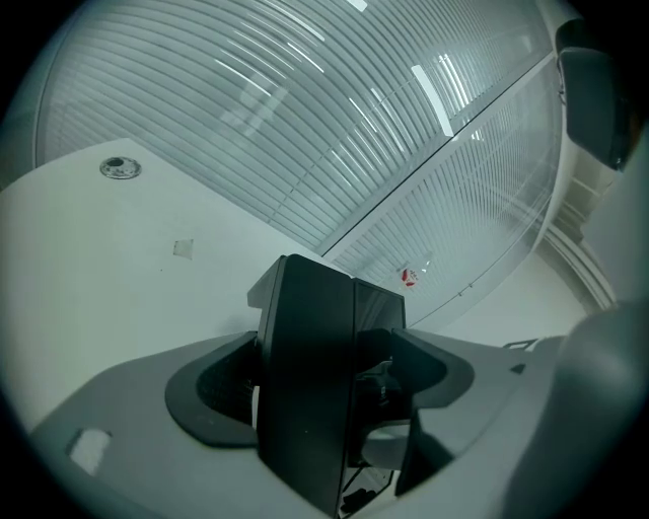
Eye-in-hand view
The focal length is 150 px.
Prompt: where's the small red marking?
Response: The small red marking is on the glass with the slats.

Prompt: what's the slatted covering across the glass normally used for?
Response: blocking light or giving privacy

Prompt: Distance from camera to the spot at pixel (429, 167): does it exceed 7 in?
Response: yes

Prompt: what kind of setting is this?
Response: indoors, by a large slatted glass panel

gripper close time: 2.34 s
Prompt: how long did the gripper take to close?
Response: The gripper took 2.34 s to close.

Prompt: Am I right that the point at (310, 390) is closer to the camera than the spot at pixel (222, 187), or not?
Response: yes

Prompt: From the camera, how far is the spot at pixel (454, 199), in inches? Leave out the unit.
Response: 15.1

